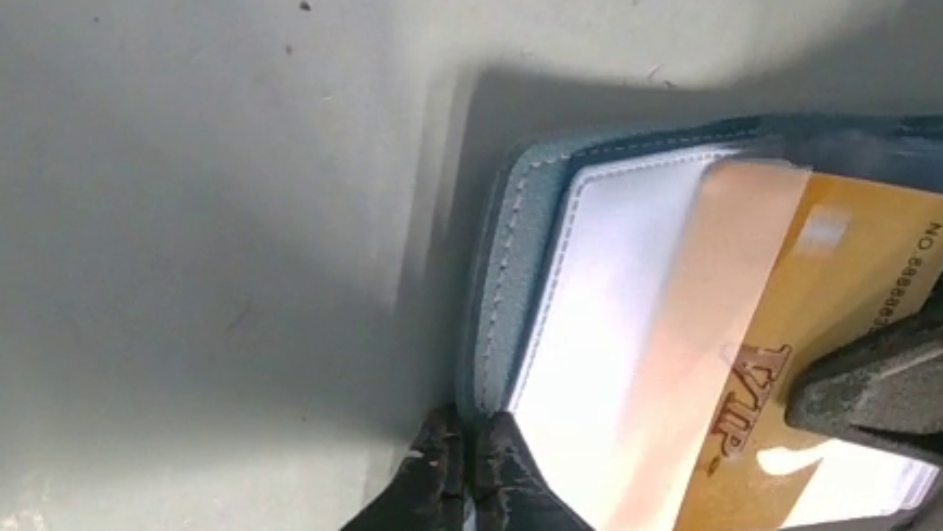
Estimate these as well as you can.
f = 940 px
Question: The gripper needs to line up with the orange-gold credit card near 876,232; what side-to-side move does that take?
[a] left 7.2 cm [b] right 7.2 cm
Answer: [b]

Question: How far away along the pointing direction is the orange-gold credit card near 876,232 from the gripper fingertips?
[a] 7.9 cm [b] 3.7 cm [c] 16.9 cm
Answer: [b]

